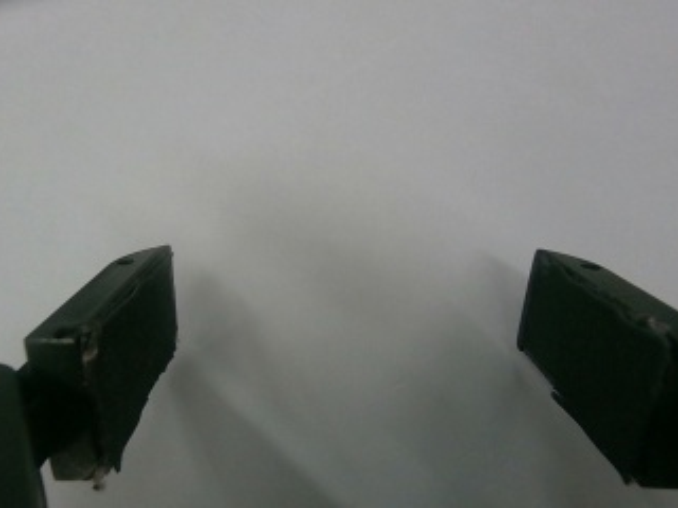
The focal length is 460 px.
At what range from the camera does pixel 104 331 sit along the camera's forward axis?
0.214 feet

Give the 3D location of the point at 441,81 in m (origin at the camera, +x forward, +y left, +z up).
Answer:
(0.169, -0.037, 0.062)

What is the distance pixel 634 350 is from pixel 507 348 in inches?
2.01

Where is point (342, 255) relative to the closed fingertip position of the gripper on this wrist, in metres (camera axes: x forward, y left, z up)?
(0.019, -0.001, 0.008)

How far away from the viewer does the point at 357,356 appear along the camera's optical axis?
0.118 m

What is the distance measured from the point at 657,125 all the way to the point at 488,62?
6.1 centimetres

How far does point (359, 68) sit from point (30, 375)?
14.6 cm

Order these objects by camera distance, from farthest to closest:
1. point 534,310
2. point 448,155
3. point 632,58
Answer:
point 632,58 → point 448,155 → point 534,310

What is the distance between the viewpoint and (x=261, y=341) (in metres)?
0.117

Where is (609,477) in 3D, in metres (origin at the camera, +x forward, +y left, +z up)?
(0.110, -0.061, -0.051)

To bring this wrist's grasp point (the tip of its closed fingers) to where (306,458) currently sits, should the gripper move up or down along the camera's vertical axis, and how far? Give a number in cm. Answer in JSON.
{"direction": "down", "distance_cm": 3.8}

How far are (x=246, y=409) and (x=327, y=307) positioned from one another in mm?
33

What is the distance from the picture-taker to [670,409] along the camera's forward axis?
6.9 centimetres

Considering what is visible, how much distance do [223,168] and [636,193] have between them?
13.0 cm

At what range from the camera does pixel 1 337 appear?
4.36 inches

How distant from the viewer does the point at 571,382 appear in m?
0.086

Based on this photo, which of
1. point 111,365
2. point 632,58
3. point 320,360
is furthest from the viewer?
point 632,58

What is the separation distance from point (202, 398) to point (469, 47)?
0.157 m

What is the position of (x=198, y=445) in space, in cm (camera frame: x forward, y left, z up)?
(10.4, 3.3, -4.5)

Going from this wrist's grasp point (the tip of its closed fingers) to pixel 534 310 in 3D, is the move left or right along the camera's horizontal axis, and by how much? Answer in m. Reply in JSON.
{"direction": "right", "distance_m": 0.040}

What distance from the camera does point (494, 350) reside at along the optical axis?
12.2cm

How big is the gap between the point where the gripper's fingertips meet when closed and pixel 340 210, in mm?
34

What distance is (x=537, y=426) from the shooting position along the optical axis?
114 mm

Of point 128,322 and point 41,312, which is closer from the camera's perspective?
point 128,322

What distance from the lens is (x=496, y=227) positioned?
14.1 centimetres

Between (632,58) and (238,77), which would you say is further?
(632,58)
